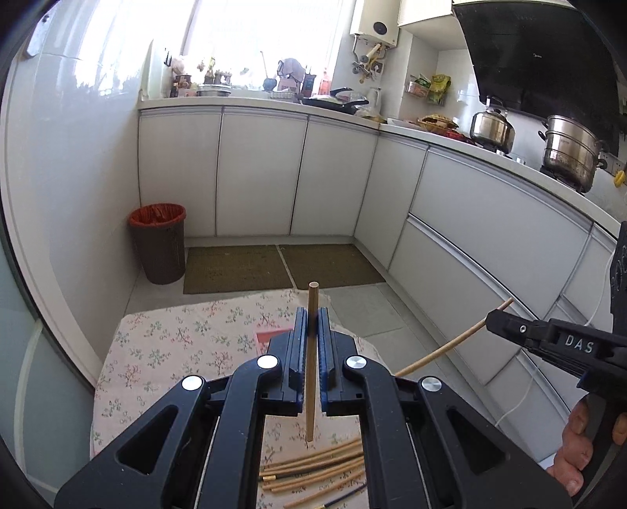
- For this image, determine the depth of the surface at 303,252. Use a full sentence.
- The camera's distance to the surface at 303,252 comes out to 1.364 m.
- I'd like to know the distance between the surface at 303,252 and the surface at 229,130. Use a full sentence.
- The real-world distance between the surface at 303,252 and the surface at 229,130 is approximately 0.762 m.
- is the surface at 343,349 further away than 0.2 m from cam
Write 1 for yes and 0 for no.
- 0
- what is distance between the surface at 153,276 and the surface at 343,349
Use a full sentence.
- The surface at 343,349 lies at a distance from the surface at 153,276 of about 1.075 m.
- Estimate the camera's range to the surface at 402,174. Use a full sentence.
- From where the picture was taken, the surface at 402,174 is about 1.031 m away.
